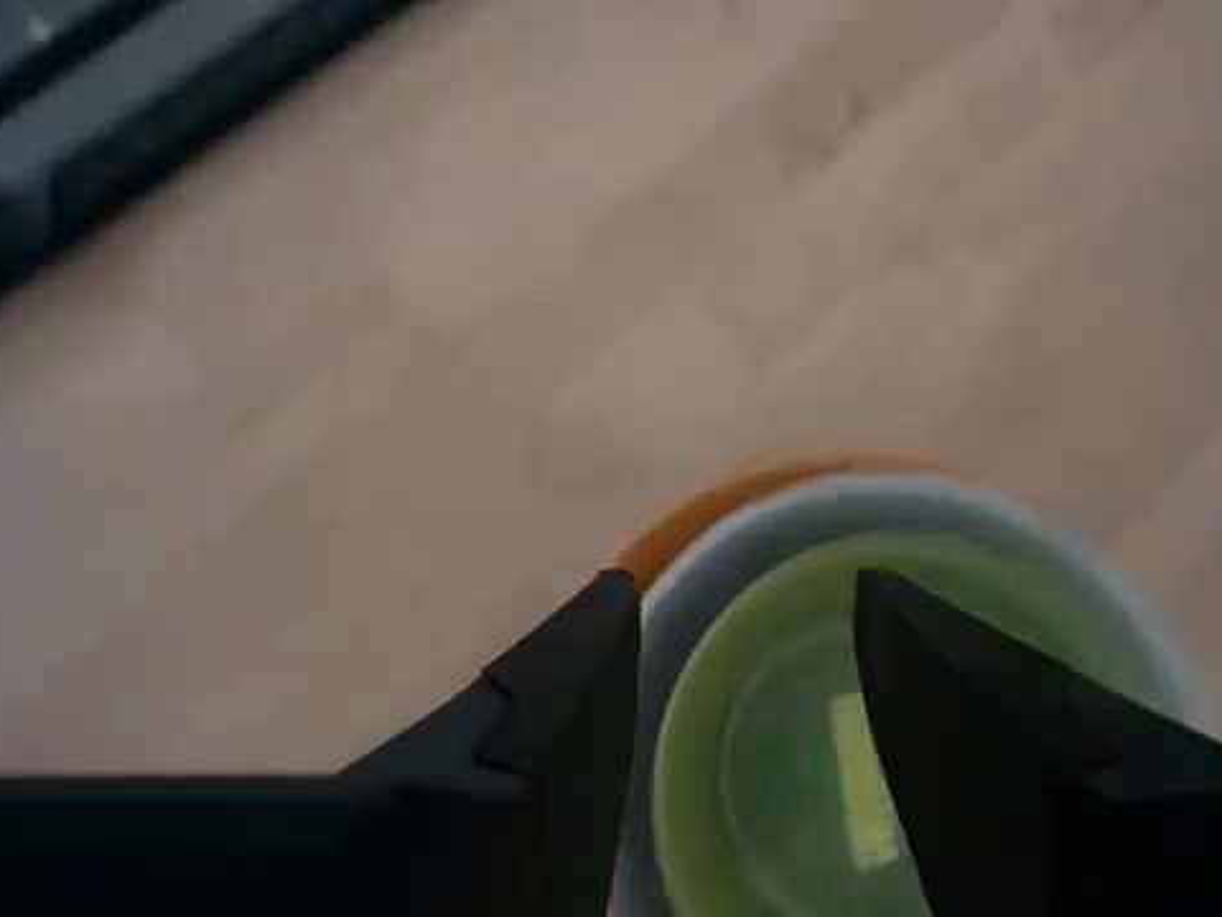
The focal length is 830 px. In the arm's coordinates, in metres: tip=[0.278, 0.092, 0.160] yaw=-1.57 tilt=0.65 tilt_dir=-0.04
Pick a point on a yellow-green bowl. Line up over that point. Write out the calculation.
Yellow-green bowl: at (790, 739)
Where the gripper would land: (710, 665)
Gap right in the image: about 0.023 m
Gap up in the image: about -0.019 m
Image right, in the arm's axes = (cos(yaw), sin(yaw)) = (cos(-1.57), sin(-1.57)) = (0.001, -1.000)
Image up, in the arm's axes = (-sin(yaw), cos(yaw)) = (1.000, 0.001)
Move = gap right * image right + gap up * image up = 0.023 * (0.001, -1.000) + (-0.019) * (1.000, 0.001) = (-0.019, -0.023) m
Target = tip + move = (0.278, 0.092) + (-0.019, -0.023) = (0.259, 0.069) m
Distance to move = sqrt((-0.019)^2 + (-0.023)^2) = 0.030 m
Lined up before the move (within 0.02 m)? 0.030 >= 0.02, so no
